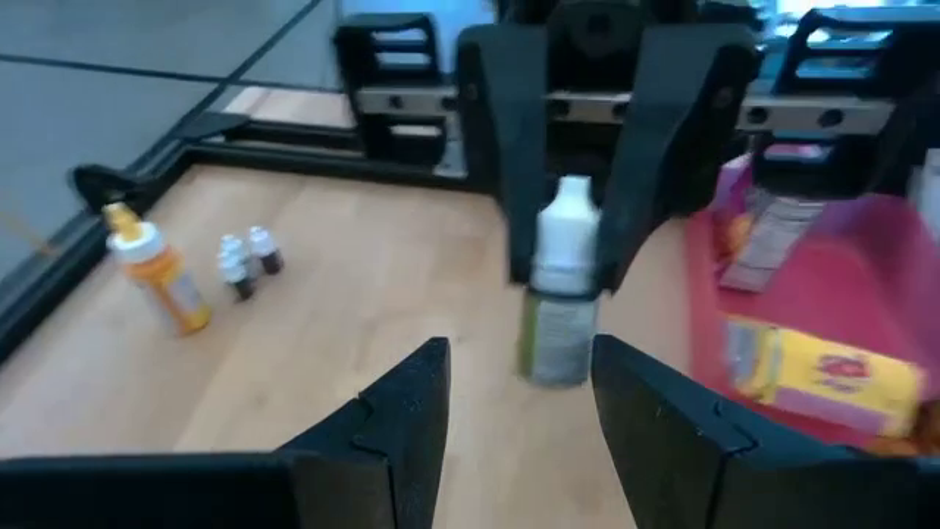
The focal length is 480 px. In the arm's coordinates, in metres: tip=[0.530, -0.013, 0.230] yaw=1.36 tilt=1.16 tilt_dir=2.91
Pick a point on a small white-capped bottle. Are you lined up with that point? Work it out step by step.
Small white-capped bottle: at (560, 307)
Spot straight below the gripper: (516, 359)
Offset right in the image ~ 0.008 m
Offset up in the image ~ 0.004 m
Image right, in the arm's axes = (cos(yaw), sin(yaw)) = (cos(1.36), sin(1.36)) = (0.209, 0.978)
Image up, in the arm's axes = (-sin(yaw), cos(yaw)) = (-0.978, 0.209)
Move = offset right * image right + offset up * image up = 0.008 * (0.209, 0.978) + 0.004 * (-0.978, 0.209) = (-0.002, 0.009) m
Goal = tip + move = (0.530, -0.013) + (-0.002, 0.009) = (0.528, -0.004) m
Length of the move = sqrt((-0.002)**2 + 0.009**2) = 0.009 m
Lined up (within 0.02 m)? 0.009 < 0.02, so yes
